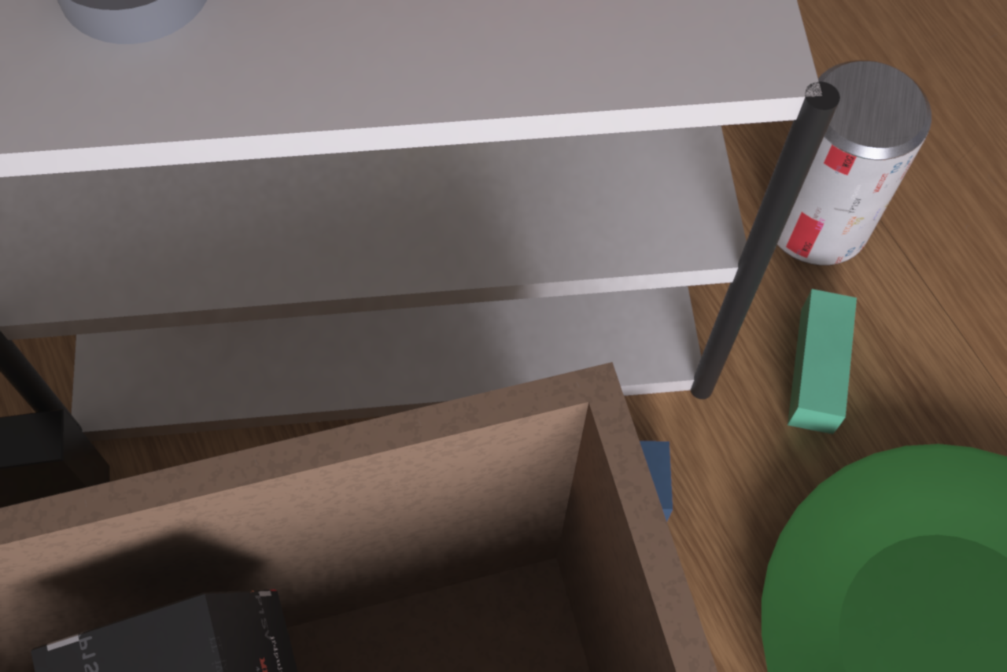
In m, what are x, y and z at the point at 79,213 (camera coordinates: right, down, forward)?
(-0.205, -0.059, 0.577)

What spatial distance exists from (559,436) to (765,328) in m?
0.276

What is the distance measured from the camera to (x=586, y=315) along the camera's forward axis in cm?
70.6

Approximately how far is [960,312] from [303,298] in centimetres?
108.5

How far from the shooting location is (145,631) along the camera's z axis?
1.437ft

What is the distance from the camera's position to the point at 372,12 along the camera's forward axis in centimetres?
46.7

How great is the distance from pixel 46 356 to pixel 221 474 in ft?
1.021

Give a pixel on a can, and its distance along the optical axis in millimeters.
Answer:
(857,161), 638 millimeters

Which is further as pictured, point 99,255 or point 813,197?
point 813,197

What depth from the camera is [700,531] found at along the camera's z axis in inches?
26.11

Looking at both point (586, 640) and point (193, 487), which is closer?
point (193, 487)

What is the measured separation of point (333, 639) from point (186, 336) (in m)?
0.197

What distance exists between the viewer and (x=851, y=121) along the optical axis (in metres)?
0.639

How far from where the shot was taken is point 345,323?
0.700m

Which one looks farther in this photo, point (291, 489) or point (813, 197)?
point (813, 197)

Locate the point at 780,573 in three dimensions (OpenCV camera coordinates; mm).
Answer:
(146, 125, 631)

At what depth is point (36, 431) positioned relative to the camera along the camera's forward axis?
59.3 cm

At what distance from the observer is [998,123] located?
1.557 metres
